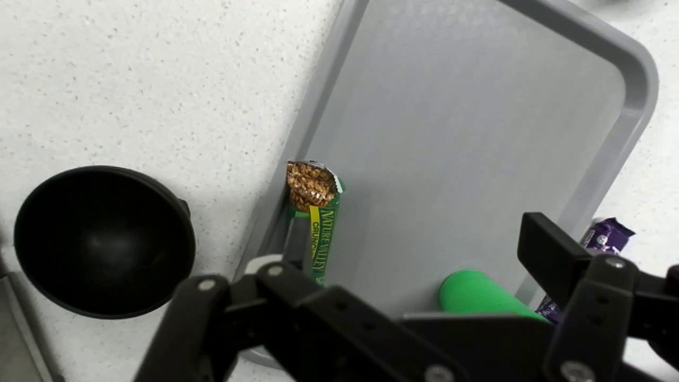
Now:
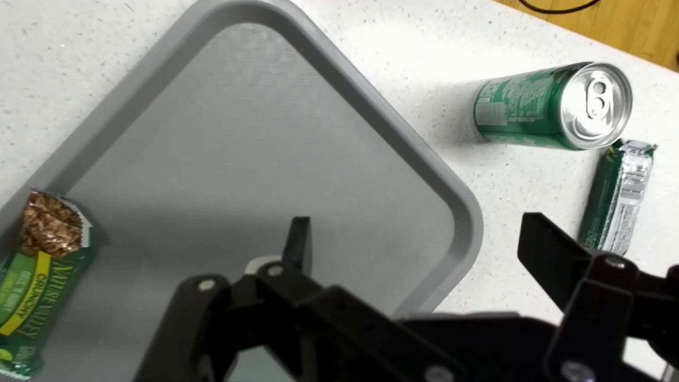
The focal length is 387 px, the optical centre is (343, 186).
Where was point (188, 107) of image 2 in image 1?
[370, 57]
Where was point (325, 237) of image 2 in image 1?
[508, 131]
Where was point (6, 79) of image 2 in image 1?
[236, 86]
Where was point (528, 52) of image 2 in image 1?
out of view
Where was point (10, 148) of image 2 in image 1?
[255, 138]
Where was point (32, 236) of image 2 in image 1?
[301, 196]
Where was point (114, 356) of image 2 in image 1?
[370, 273]
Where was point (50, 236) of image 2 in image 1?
[313, 193]
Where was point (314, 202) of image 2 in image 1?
[492, 103]
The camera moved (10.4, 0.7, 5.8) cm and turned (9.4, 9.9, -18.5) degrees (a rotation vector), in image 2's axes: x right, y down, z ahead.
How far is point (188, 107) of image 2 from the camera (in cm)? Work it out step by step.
Same point in image 1: (370, 57)
Lens distortion: small
Corrected for the turn = (370, 57) rotated by (-9.4, -9.9, 18.5) degrees = (332, 128)
Disparity in x = 332 - 188 = 144 px
Pixels from centre = 332 - 343 = -11 px
Depth = (focal length · move right - pixels from centre · move ahead) / disparity = (387 · 10.4 - (-11) · 5.8) / 144 = (4024.8 - (-63.8)) / 144 = 4088.6 / 144 = 28.4 cm
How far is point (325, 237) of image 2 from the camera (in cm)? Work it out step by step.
Same point in image 1: (508, 131)
Lens distortion: small
Corrected for the turn = (508, 131) rotated by (-9.4, -9.9, 18.5) degrees = (433, 237)
Disparity in x = 433 - 325 = 108 px
Pixels from centre = 433 - 343 = 90 px
Depth = (focal length · move right - pixels from centre · move ahead) / disparity = (387 · 10.4 - 90 · 5.8) / 108 = (4024.8 - 522) / 108 = 3502.8 / 108 = 32.4 cm
